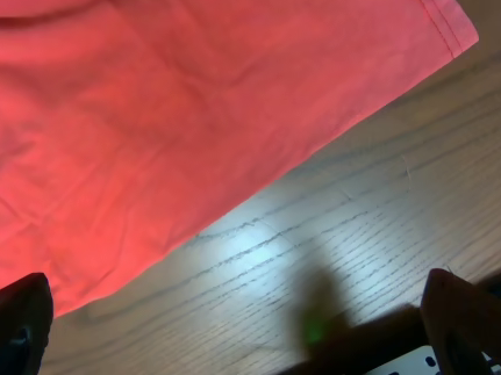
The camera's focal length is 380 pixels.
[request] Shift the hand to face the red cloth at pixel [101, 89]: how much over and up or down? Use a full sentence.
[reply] Before approaching the red cloth, the arm must first move 10 cm left and 0 cm up.
